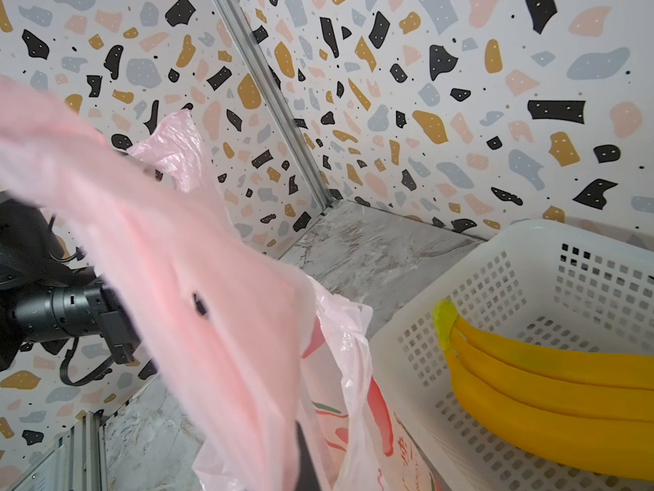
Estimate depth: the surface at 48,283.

Approximately 25.0 cm

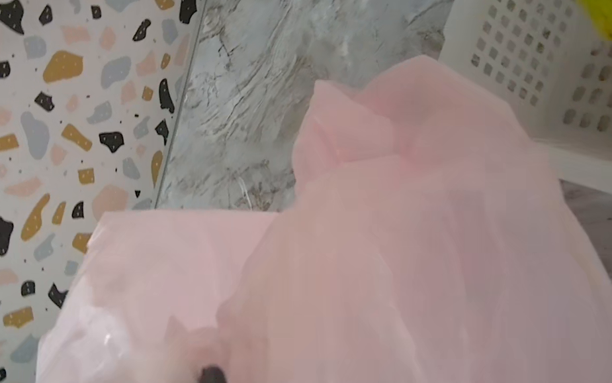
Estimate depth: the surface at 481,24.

Approximately 30.6 cm

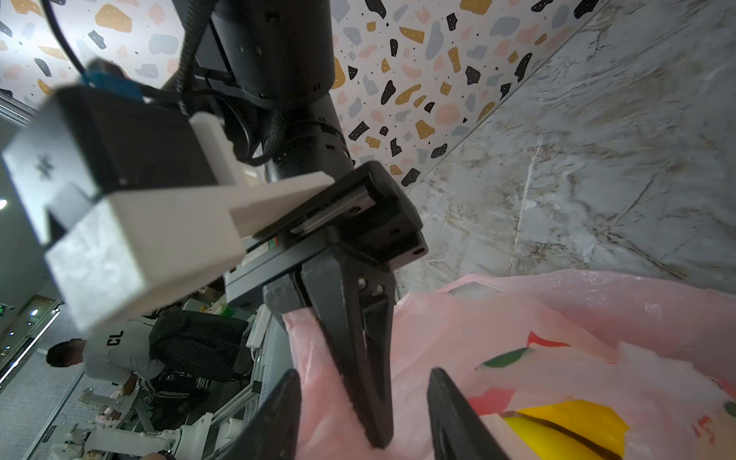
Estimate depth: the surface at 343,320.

Approximately 11.0 cm

